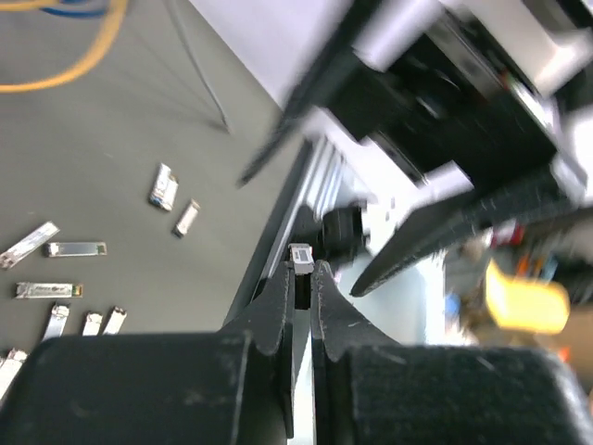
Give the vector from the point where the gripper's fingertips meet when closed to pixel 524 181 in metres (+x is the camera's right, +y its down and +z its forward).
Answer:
(0.107, -0.039, 0.024)

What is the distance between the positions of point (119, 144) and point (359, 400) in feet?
1.597

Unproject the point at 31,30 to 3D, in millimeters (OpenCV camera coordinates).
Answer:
(-303, -217, 403)

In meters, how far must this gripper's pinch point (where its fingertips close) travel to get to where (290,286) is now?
0.036

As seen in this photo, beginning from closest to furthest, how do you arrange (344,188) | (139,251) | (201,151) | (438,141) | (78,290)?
(438,141) → (78,290) → (139,251) → (201,151) → (344,188)

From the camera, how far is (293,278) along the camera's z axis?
0.121 meters

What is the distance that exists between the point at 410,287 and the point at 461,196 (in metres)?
0.780

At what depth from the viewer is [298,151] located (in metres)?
0.738

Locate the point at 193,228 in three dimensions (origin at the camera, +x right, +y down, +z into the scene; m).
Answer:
(-0.147, 0.007, 0.492)

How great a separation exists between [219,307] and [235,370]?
0.477m

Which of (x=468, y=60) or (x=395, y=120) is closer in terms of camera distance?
(x=468, y=60)

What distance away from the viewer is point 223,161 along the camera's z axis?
56.9 cm

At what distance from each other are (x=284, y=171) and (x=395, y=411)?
66.1 centimetres

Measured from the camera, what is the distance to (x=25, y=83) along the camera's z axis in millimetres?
382

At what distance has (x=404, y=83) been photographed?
20.5 centimetres

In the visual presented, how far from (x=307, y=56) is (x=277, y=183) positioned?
9.96 inches

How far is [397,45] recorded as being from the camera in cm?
19.3

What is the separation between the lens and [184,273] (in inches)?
18.22

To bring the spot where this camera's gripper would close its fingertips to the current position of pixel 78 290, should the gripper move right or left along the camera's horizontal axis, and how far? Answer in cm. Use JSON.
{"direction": "left", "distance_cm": 22.7}

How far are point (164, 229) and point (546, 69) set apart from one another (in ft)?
1.369

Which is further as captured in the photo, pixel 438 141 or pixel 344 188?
pixel 344 188

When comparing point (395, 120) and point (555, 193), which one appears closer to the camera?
point (555, 193)

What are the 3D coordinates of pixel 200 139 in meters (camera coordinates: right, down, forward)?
(-0.152, -0.126, 0.546)

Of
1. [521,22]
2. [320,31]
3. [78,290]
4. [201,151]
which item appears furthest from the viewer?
[320,31]

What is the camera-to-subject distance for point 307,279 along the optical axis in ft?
0.399

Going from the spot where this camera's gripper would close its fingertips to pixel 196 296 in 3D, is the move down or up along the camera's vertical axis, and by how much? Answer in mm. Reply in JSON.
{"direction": "down", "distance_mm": 75}

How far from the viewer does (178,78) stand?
1.793 ft
